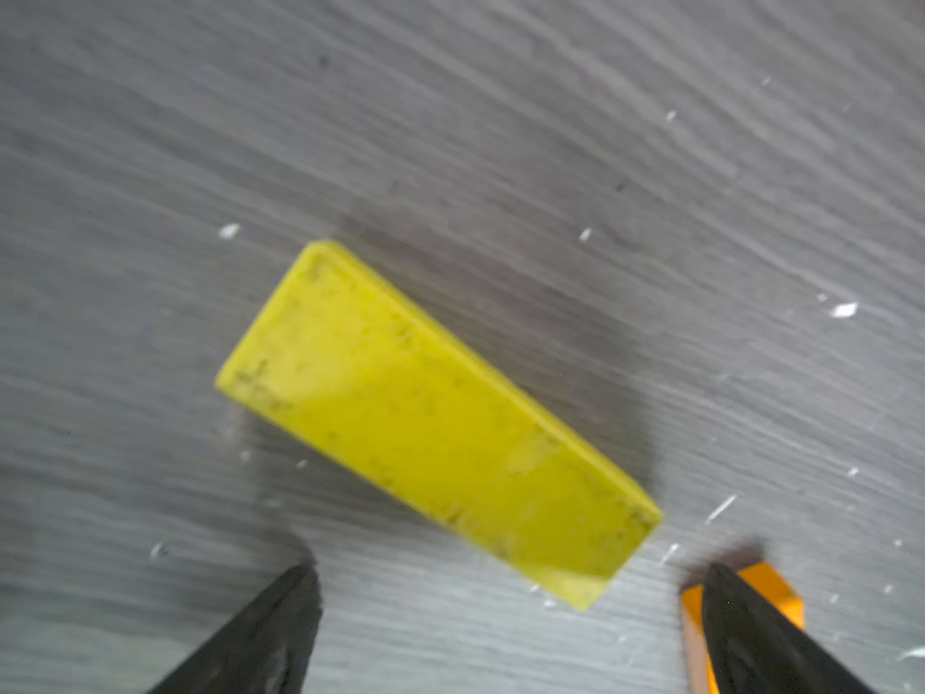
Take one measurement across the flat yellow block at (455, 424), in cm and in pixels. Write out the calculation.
Real size ≈ 2.9 cm
Opposite edges: (402, 501), (494, 368)
Apparent size = sqrt((494 - 402)^2 + (501 - 368)^2) = 162 px
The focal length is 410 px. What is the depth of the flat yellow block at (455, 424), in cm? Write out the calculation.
Distance = focal length * real size / apparent size = 410 * 2.9 / 162 = 7.3 cm
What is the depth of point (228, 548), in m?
0.088
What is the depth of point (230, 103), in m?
0.068
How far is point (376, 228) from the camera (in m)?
0.078
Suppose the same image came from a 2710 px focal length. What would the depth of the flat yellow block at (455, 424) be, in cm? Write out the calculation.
Distance = focal length * real size / apparent size = 2710 * 2.9 / 162 = 48.5 cm
